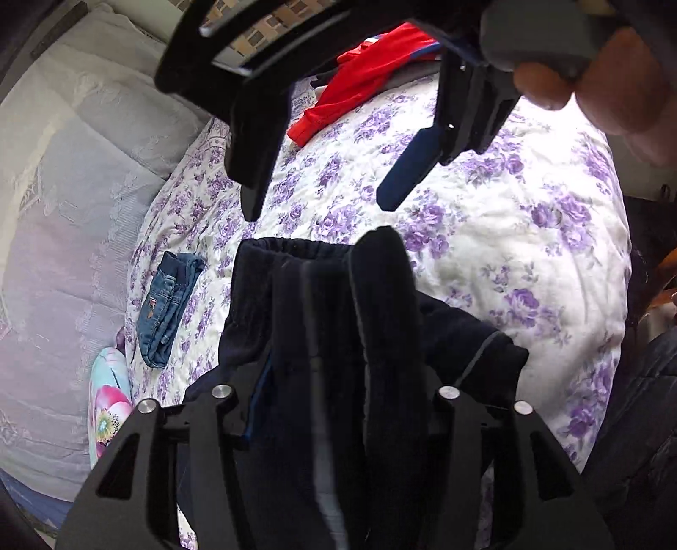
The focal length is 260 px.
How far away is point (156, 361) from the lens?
0.414 metres

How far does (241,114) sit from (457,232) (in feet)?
0.466

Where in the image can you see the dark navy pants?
[334,346]

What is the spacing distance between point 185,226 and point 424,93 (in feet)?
2.098

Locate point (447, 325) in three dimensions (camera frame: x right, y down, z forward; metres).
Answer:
(0.052, 0.022, 0.112)

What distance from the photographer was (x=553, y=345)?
0.090 m

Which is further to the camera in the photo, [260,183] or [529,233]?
[529,233]

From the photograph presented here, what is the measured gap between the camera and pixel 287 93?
62mm

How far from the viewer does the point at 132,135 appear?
52.7cm

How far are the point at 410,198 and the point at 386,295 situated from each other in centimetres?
13.0

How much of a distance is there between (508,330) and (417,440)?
0.270ft

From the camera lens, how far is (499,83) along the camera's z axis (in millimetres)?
73

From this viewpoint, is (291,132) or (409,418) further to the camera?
(291,132)

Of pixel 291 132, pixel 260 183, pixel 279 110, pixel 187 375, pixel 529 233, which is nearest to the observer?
pixel 279 110

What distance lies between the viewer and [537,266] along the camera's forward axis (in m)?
0.111

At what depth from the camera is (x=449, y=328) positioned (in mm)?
110

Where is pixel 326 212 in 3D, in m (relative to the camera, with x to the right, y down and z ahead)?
(-0.010, -0.068, 0.264)

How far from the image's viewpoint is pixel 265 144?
7.5cm

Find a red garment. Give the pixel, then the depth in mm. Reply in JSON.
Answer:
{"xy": [360, 80], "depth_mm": 307}
